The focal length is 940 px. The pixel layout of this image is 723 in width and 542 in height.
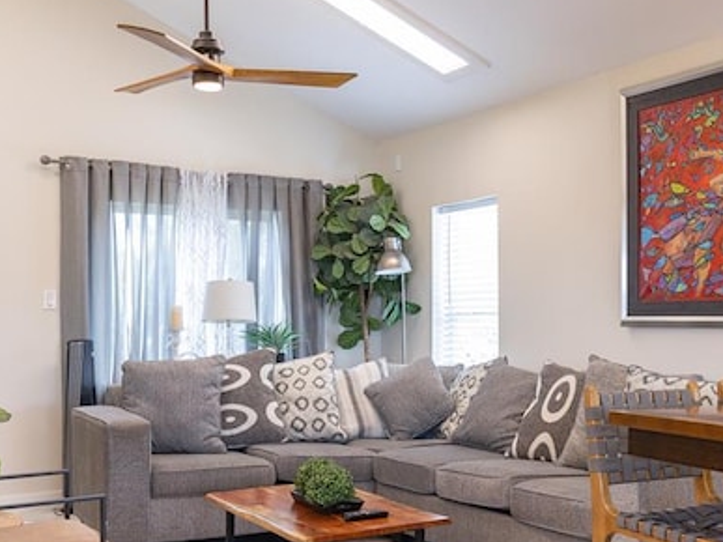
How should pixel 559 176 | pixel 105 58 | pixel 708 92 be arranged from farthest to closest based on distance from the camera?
pixel 105 58 → pixel 559 176 → pixel 708 92

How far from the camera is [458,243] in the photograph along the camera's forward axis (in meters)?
6.15

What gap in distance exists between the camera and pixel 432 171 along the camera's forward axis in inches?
248

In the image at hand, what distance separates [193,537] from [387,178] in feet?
10.6

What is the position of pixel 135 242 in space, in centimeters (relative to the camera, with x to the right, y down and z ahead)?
(-140, -18, 599)

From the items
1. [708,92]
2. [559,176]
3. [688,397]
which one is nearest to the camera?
[688,397]

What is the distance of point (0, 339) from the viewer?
5.70 m

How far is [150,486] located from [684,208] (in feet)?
9.10

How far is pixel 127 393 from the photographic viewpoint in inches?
192

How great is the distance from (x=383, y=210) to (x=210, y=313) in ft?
4.57

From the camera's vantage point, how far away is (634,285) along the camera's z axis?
4539 millimetres

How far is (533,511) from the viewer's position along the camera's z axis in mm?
3608

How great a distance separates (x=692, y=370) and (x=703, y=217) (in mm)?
709

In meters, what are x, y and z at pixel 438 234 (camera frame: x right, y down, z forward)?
(0.52, -0.24, 6.29)

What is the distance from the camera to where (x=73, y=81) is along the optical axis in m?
5.98

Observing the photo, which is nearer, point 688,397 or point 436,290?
point 688,397

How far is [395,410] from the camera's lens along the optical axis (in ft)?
17.2

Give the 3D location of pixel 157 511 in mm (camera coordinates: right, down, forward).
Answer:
(-926, 1097, 4331)

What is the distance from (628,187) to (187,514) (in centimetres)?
263

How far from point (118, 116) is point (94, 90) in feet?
0.68

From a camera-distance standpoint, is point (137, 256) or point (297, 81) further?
point (137, 256)

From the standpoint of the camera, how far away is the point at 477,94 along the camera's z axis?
5.60 m

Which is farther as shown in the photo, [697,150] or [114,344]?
[114,344]
